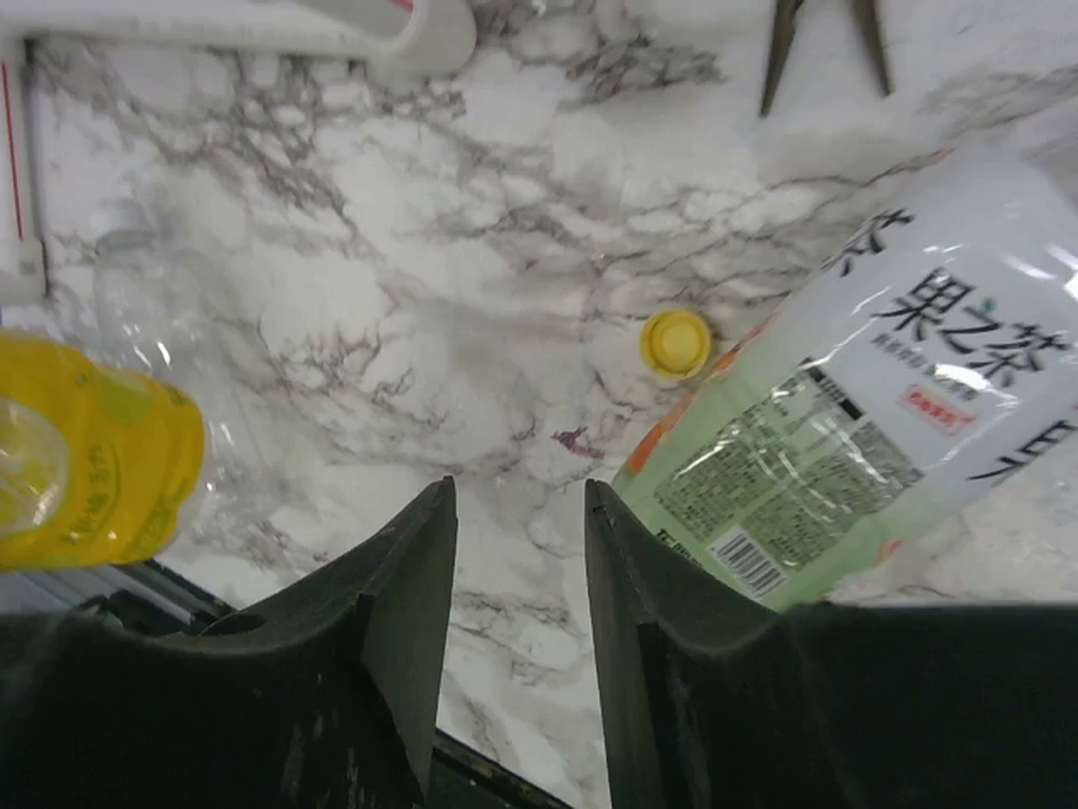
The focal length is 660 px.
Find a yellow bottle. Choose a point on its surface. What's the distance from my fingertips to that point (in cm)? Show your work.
Where the fingertips would meet: at (518, 496), depth ≈ 14.9 cm
Yellow bottle: at (103, 445), depth ≈ 20.9 cm
Forward = object depth − fingertip depth = 20.9 − 14.9 = 6.0 cm
Right of the fingertips ≈ -13.5 cm
Down from the fingertips ≈ -0.8 cm
Total distance = √(forward² + right² + down²) = √(6.0² + (-13.5)² + (-0.8)²) = 14.8 cm
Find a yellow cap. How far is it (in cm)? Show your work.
Position in the image: (676, 337)
Opposite edges: (640, 344), (711, 344)
Apparent size = 711 − 640 = 71 px
Actual size ≈ 3.1 cm
Depth = focal length × actual size / apparent size = 660 × 3.1 / 71 = 28.8 cm
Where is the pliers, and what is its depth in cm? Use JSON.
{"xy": [780, 51], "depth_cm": 24.6}
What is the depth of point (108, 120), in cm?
43.5
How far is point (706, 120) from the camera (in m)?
0.27
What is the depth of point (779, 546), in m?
0.21
